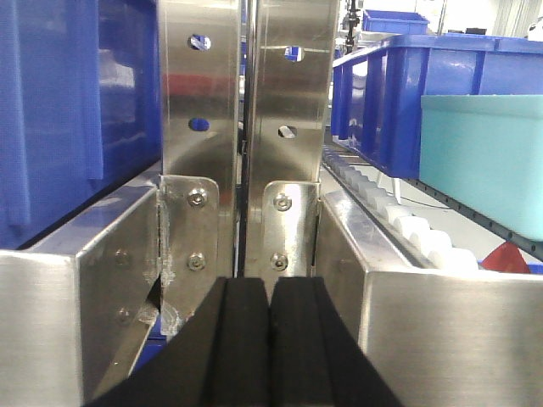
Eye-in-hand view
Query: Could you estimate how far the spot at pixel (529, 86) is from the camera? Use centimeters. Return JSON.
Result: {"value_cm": 51.2}
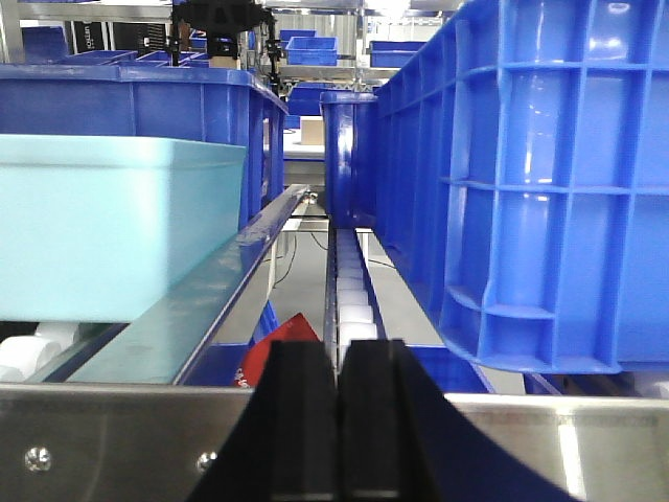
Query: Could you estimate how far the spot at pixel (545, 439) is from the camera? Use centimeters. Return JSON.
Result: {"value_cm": 18.9}
